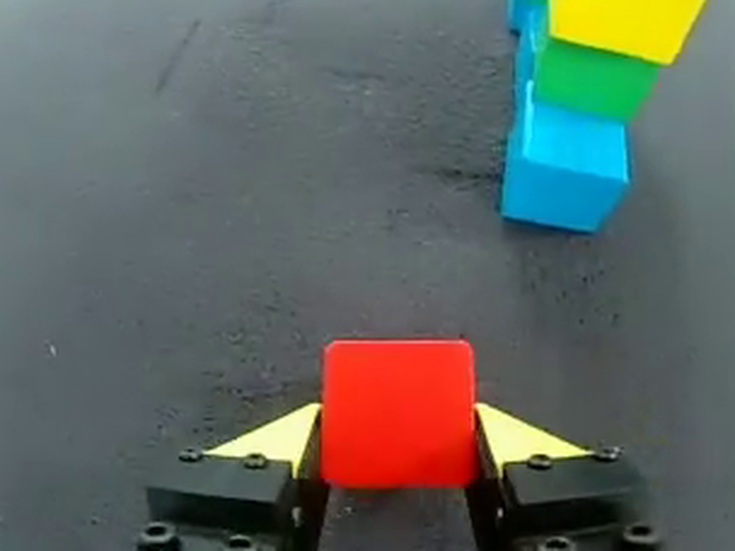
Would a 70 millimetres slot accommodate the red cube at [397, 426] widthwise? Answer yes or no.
yes
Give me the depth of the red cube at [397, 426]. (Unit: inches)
The z-distance from the camera to the red cube at [397, 426] is 3.7 inches.
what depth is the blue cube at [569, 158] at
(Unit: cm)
The distance between the lens and the blue cube at [569, 158] is 13.0 centimetres.
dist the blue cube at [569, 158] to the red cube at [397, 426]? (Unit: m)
The red cube at [397, 426] lies at a distance from the blue cube at [569, 158] of about 0.081 metres.
